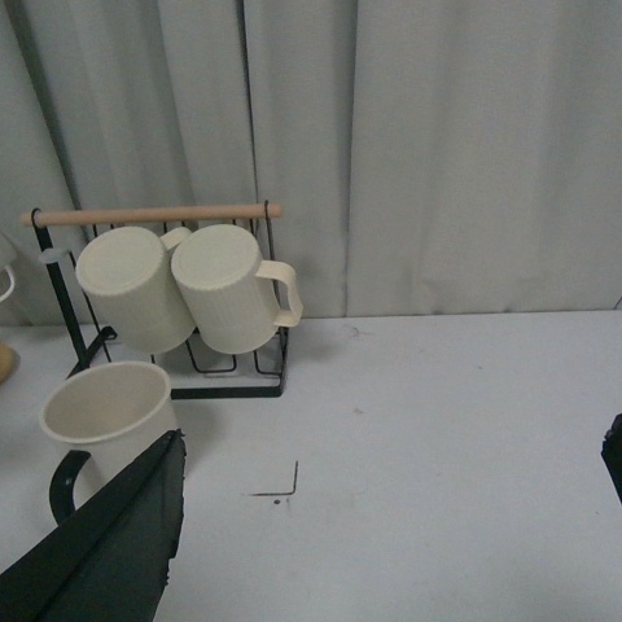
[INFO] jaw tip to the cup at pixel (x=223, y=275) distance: 34.1 cm.
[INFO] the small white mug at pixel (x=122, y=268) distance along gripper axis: 31.3 cm.
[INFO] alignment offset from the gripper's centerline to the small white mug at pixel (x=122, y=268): Left by 18.3 cm; down by 10.9 cm.
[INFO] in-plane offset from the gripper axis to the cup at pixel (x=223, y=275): Left by 9.8 cm; down by 11.2 cm.
